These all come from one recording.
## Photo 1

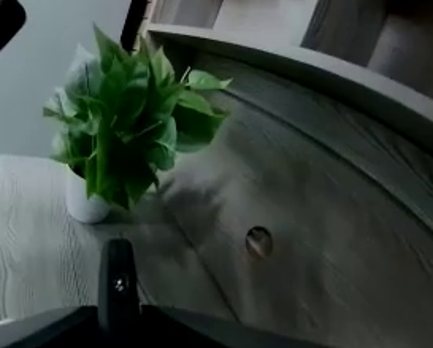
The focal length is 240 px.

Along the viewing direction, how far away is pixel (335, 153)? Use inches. 11.8
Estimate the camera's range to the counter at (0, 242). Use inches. 9.3
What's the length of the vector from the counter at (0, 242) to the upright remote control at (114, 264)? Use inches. 11.5
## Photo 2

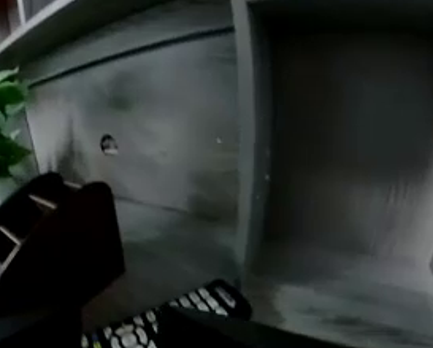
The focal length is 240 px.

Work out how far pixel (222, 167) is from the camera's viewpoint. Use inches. 14.8
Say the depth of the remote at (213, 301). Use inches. 8.4
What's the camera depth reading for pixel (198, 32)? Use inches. 12.3
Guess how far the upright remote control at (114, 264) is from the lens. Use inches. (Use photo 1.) 3.7
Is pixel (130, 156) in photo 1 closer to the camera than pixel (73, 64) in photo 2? yes
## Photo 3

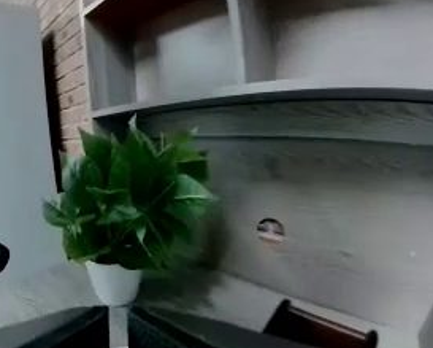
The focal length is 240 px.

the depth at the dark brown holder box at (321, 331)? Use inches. 9.0
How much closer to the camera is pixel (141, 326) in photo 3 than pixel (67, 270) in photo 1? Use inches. 7.0
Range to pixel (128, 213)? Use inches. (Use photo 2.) 16.4
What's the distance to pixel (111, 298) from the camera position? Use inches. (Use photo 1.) 3.4
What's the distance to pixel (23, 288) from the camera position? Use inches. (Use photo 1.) 8.2
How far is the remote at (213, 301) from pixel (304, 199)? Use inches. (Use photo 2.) 7.6
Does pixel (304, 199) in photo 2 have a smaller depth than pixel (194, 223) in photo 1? yes
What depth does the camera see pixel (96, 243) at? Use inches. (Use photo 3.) 12.6
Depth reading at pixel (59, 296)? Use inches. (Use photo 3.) 13.7
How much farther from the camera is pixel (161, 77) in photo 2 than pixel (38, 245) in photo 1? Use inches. 3.5
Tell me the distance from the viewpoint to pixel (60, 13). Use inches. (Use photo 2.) 9.6
